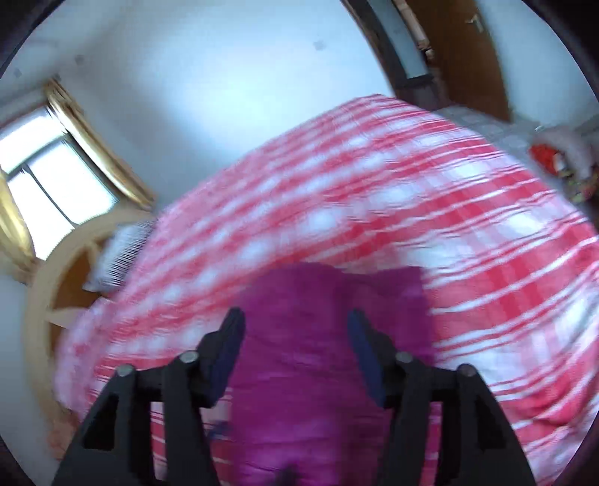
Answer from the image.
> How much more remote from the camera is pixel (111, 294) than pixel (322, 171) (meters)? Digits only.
0.45
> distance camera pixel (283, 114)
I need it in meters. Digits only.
1.87
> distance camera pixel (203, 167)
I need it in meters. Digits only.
2.18
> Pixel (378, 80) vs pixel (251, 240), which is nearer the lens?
pixel (251, 240)
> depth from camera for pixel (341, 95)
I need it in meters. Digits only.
1.74
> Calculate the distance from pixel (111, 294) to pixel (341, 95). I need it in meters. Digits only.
2.44
